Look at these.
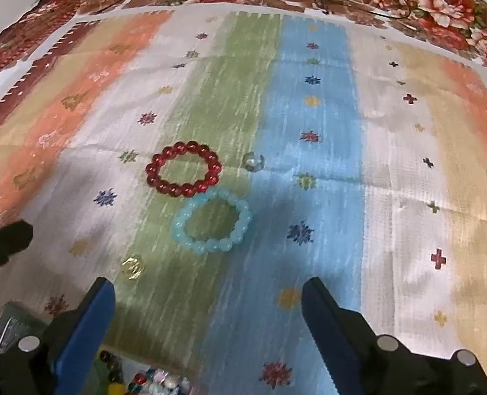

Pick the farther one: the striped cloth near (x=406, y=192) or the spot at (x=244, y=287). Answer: The striped cloth near (x=406, y=192).
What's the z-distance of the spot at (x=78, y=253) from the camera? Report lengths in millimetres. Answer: 244 millimetres.
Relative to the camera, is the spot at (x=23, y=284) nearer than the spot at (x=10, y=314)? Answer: Nope.
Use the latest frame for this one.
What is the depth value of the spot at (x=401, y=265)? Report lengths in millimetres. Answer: 239 millimetres.
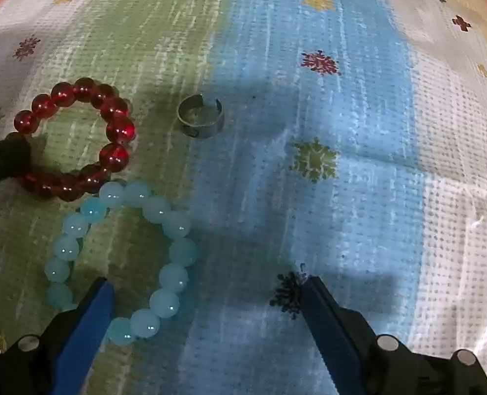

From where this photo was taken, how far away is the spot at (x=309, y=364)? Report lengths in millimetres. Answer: 105 millimetres.
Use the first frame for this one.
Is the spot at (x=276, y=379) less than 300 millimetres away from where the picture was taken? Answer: Yep.
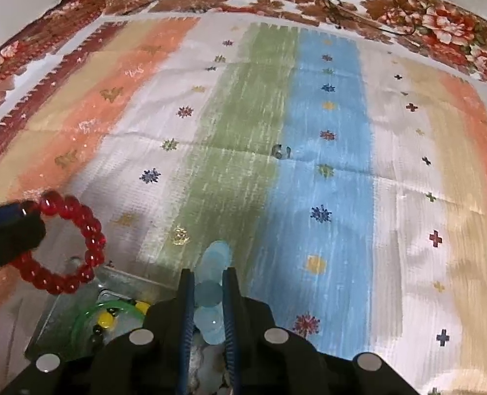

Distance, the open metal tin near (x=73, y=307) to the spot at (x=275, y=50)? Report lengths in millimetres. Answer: 517 millimetres.
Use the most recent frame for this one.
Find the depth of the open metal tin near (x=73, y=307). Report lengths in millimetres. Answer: 201 millimetres.
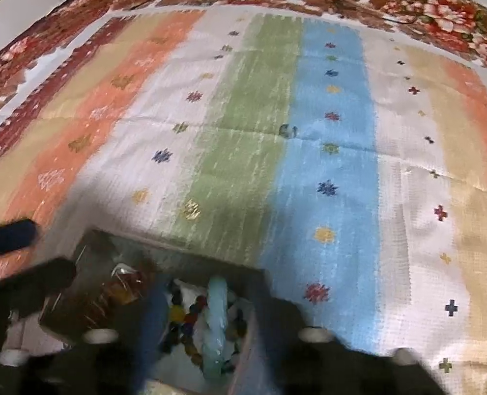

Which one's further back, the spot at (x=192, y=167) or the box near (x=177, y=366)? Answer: The spot at (x=192, y=167).
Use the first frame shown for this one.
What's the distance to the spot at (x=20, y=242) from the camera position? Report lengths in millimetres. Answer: 130 millimetres.
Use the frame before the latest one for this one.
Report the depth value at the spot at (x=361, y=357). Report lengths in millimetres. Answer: 69 millimetres.
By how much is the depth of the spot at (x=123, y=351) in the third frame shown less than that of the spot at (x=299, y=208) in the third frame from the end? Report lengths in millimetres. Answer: 59 millimetres.
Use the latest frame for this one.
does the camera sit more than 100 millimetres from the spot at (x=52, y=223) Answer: Yep.
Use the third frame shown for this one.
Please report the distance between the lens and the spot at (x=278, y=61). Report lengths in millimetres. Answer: 488 millimetres.
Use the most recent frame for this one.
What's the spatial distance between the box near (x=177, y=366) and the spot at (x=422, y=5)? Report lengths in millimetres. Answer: 1001 millimetres.
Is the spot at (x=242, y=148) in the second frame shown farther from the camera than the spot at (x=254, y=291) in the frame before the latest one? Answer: Nope.
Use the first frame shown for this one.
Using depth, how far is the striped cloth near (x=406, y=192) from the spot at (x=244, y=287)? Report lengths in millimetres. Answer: 193 millimetres.
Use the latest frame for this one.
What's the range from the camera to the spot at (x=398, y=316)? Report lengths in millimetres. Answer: 227 millimetres.
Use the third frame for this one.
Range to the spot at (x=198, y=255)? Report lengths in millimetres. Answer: 276 millimetres.
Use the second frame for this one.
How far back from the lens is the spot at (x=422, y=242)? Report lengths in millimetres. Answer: 124 millimetres.
